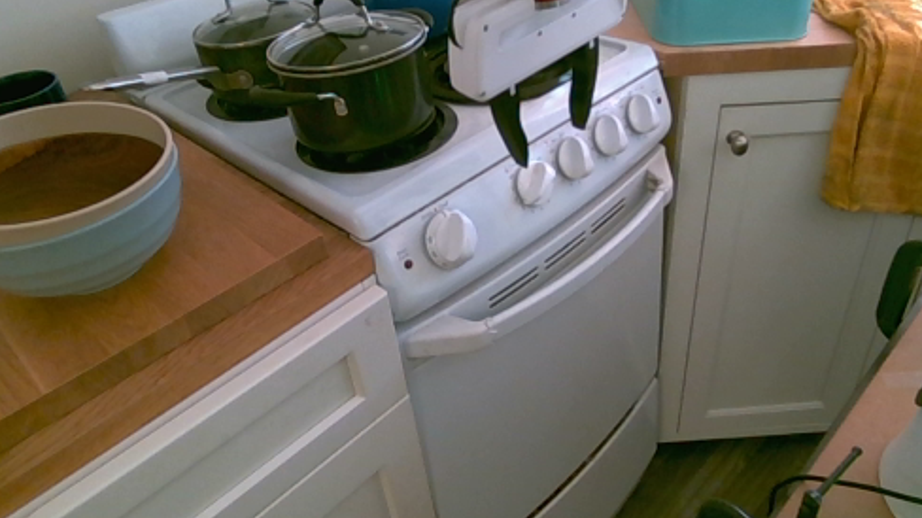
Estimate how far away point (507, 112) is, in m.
0.674
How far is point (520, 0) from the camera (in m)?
0.615
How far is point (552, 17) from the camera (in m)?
0.651
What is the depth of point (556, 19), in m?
0.654
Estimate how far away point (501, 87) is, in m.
0.652
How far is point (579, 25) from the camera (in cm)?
67.8
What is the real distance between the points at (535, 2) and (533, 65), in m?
0.056
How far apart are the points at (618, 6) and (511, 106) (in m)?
0.148
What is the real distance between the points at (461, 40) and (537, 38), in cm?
7.6
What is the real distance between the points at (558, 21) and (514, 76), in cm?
6.4
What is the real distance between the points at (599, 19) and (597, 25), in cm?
0.5
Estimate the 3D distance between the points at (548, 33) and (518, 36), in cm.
3.7
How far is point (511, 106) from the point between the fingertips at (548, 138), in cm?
8.8
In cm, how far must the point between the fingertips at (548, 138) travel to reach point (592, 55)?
9.1
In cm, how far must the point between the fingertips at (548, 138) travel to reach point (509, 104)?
9.1
